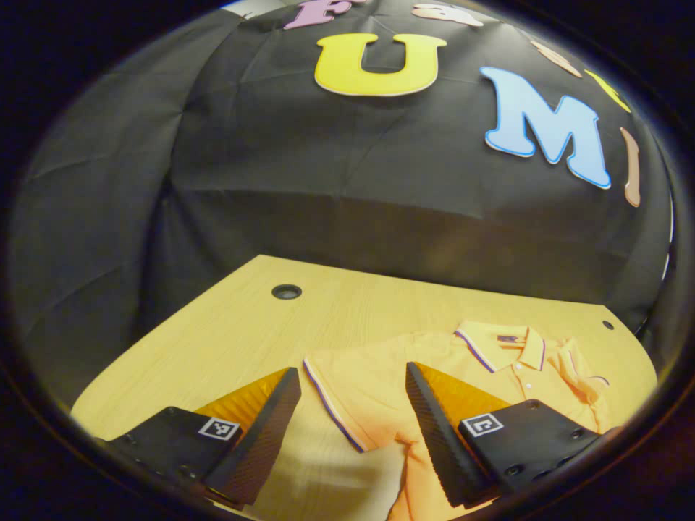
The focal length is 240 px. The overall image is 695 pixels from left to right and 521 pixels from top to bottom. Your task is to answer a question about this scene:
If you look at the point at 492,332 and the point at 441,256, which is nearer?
the point at 492,332

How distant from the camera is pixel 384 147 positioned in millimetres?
447

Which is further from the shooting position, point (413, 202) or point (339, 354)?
point (413, 202)

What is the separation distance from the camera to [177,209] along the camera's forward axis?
0.603m

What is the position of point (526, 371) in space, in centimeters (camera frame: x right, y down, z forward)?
(25.1, 17.4, 21.4)

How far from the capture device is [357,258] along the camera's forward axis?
54.6 cm

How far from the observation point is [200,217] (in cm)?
59.3

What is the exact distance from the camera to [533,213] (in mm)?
409

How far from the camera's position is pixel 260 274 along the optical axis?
474 millimetres

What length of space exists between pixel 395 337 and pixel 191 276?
28.41 inches

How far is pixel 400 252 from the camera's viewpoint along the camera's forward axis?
51.7cm

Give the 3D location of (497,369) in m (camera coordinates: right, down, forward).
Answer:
(0.204, 0.166, 0.232)

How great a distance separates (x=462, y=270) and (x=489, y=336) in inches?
8.80

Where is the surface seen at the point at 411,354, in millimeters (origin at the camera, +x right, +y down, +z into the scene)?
(89, 149, 289)

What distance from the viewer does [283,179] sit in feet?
1.677

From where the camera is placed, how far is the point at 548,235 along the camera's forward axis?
41.2 centimetres

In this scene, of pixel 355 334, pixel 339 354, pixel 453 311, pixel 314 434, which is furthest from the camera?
pixel 453 311

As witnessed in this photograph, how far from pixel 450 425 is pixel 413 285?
1.467 ft

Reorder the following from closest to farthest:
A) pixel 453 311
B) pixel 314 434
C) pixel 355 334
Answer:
pixel 314 434 < pixel 355 334 < pixel 453 311

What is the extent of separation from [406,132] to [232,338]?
0.547 m

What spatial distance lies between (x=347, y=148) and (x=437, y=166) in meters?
0.201

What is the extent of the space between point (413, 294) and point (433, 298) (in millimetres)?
43

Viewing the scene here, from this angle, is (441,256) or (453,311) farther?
(441,256)
